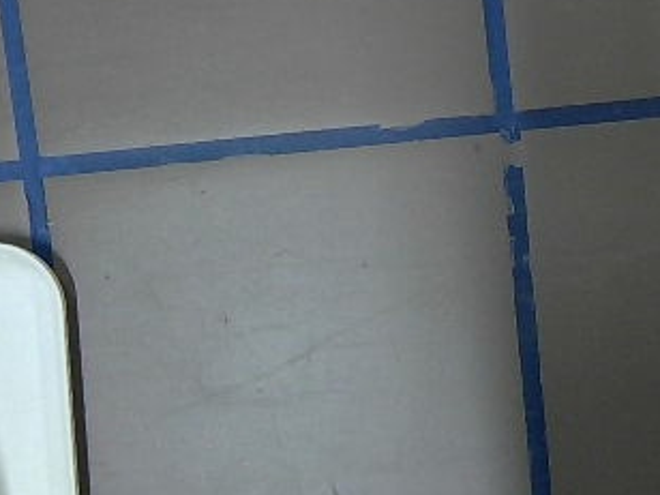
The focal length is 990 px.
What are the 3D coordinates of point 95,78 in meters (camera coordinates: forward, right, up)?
(0.503, -0.117, 0.085)

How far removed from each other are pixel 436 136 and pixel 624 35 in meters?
0.106

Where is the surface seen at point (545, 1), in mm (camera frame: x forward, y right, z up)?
(476, 106, 121)

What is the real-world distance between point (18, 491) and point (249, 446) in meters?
0.122

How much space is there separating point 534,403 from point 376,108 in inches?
6.71

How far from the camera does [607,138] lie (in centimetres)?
48.3

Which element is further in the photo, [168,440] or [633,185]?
[168,440]

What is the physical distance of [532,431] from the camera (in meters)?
0.508

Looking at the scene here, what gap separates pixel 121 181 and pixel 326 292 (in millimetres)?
118

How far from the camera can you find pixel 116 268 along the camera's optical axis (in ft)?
1.695

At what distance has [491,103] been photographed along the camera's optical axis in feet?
1.594

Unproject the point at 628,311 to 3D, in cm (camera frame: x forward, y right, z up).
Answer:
(49.5, 15.1, -3.3)

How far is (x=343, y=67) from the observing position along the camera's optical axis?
19.30 inches

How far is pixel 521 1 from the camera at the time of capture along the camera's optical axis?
0.477 meters

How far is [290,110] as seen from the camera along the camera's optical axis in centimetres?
49.6

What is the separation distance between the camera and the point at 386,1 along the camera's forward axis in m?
0.483

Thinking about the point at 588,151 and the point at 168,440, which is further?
the point at 168,440

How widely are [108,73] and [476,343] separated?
22.9 centimetres

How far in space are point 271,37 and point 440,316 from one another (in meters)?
0.164

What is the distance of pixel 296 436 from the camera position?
0.521m

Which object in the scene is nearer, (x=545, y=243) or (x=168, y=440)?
(x=545, y=243)
